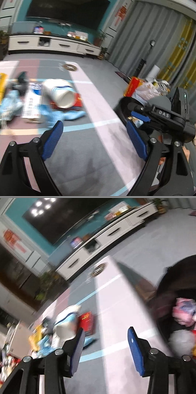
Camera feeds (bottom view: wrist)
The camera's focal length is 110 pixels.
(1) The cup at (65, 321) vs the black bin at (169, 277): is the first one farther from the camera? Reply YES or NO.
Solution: YES
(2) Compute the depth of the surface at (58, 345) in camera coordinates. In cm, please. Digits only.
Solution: 31.1
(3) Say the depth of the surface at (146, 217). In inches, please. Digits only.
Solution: 56.9
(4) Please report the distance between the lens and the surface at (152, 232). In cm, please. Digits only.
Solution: 127.8
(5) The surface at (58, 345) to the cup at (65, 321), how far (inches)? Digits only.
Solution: 4.1
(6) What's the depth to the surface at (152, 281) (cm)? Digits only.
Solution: 79.9
